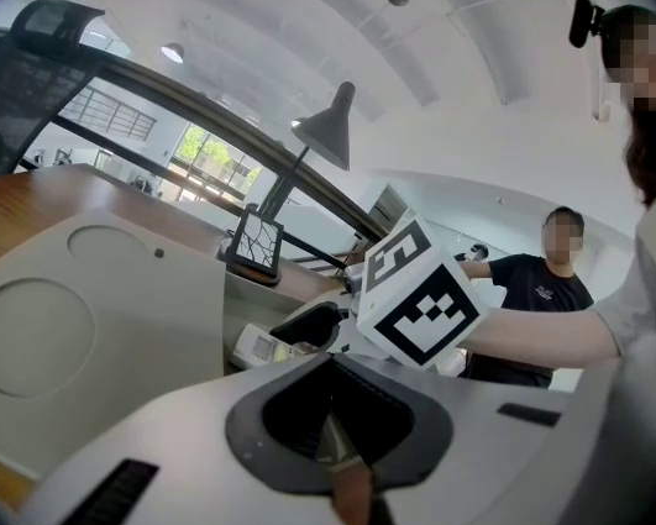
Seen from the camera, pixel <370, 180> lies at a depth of 128.5 in.
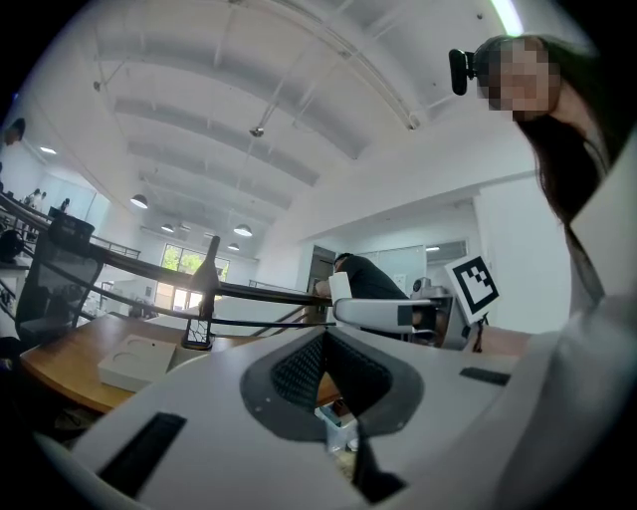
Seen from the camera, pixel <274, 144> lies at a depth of 106.3 in.
